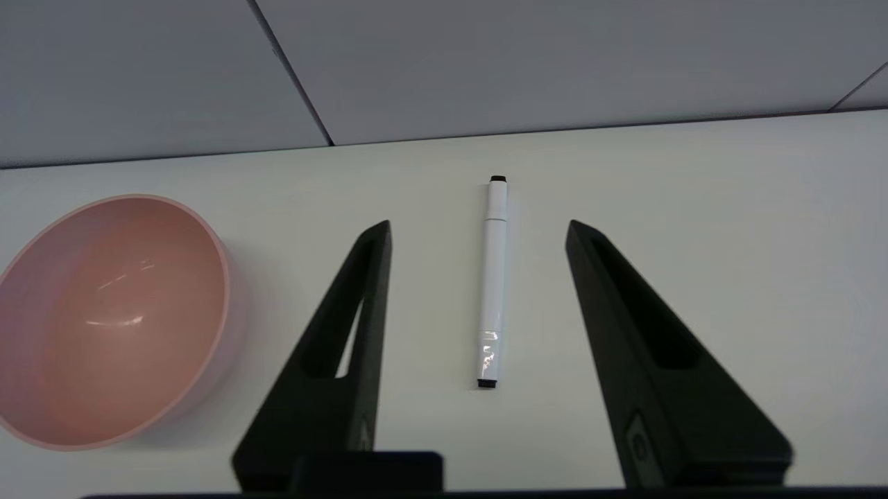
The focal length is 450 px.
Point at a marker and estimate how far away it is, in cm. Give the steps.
Pixel: (497, 191)
Edge pixels: (488, 388), (497, 175)
Size in pixels = sqrt((497 - 488)^2 + (388 - 175)^2) = 213 px
True size ≈ 16.5 cm
Distance = focal length * true size / size in pixels = 450 * 16.5 / 213 = 34.9 cm
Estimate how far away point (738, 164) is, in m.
0.355
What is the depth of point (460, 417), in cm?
30.0
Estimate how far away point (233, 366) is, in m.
0.323
